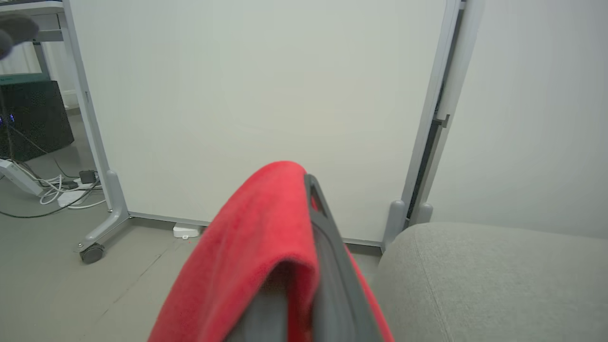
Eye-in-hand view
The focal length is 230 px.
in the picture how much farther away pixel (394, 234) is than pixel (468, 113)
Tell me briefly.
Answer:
The gap is 16.5 centimeters.
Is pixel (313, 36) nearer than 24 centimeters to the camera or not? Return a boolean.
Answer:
false
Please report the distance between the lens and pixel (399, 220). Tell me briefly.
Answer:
It's 71.6 centimeters away.
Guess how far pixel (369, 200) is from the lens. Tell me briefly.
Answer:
Somewhere near 70.3 centimeters.
